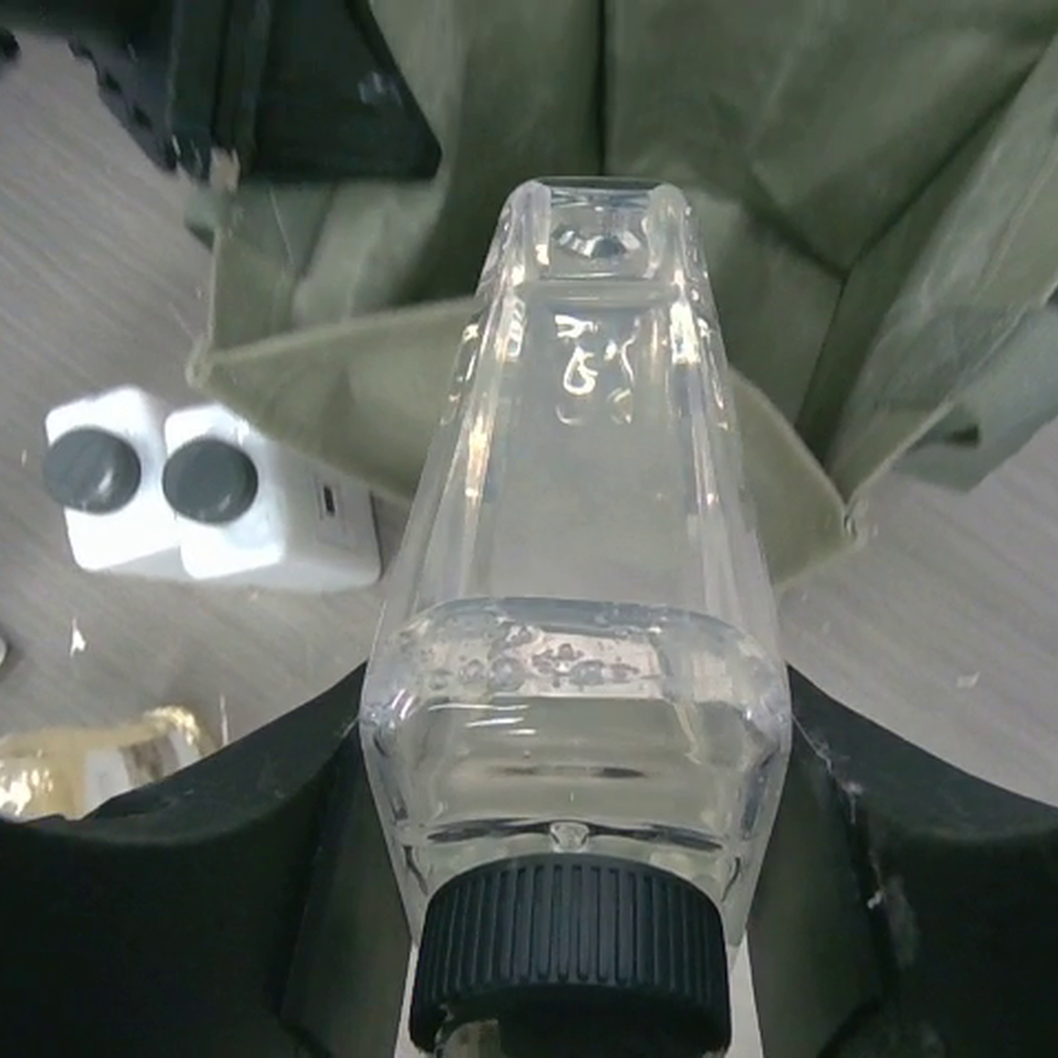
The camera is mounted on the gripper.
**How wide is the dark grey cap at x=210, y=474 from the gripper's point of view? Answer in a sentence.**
Edge to edge, the dark grey cap at x=210, y=474 spans 1.4 in.

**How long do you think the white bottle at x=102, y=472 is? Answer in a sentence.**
The real-world length of the white bottle at x=102, y=472 comes to approximately 3.0 in.

